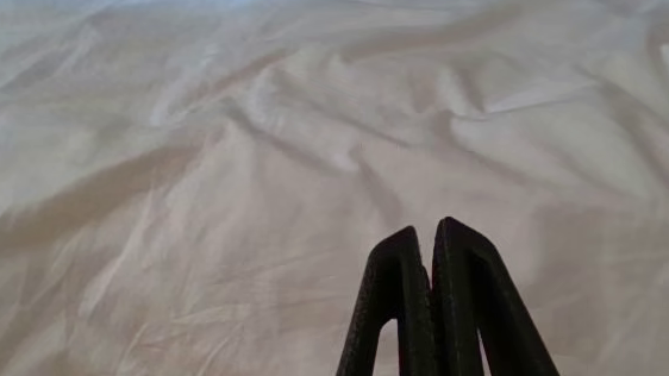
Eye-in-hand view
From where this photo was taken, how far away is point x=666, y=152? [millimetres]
371 mm
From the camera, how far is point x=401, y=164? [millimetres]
368 mm
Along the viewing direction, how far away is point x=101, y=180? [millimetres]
373 mm
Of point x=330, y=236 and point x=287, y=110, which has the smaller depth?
point x=330, y=236
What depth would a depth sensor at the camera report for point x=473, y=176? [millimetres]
359 mm
